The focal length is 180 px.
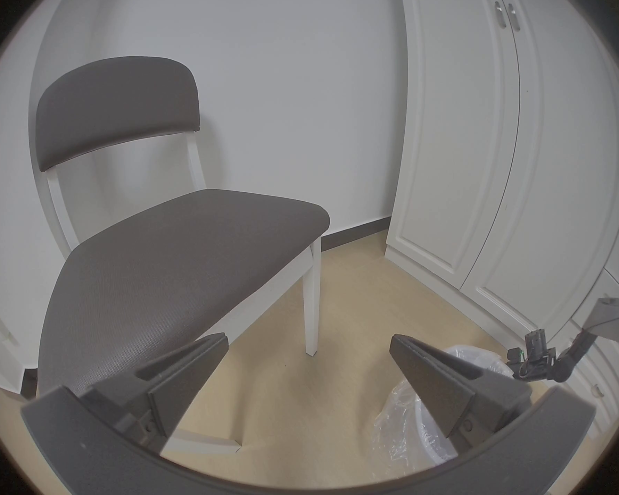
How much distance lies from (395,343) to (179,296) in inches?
5.75

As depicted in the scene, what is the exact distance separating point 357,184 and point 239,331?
2.760ft

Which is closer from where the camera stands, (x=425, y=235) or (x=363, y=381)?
(x=363, y=381)

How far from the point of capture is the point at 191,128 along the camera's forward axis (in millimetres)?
339

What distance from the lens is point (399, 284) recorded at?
723 millimetres

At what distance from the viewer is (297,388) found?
395 millimetres

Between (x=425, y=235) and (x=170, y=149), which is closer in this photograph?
(x=170, y=149)

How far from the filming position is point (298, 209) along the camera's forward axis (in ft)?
0.82

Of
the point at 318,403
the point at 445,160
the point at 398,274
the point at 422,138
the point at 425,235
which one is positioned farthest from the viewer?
the point at 398,274

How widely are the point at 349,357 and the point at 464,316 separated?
1.669 ft

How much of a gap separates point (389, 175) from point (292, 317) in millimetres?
895

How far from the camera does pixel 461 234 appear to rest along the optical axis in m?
0.51

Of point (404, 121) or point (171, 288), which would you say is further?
point (404, 121)

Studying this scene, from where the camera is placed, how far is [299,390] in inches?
15.39

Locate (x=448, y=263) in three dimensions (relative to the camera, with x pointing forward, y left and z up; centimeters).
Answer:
(58.0, -53.0, -6.2)

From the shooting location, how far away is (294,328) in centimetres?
55.9

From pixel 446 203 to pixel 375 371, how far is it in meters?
0.59

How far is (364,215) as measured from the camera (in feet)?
3.20

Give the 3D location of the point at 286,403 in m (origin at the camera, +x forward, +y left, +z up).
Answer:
(0.360, 0.057, -0.395)

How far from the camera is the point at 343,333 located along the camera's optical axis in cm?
54.2

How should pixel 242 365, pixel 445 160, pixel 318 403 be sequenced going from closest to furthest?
pixel 318 403 < pixel 242 365 < pixel 445 160

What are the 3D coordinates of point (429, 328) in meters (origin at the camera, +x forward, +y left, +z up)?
(0.527, -0.424, -0.286)

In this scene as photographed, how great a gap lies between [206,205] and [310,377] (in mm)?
486
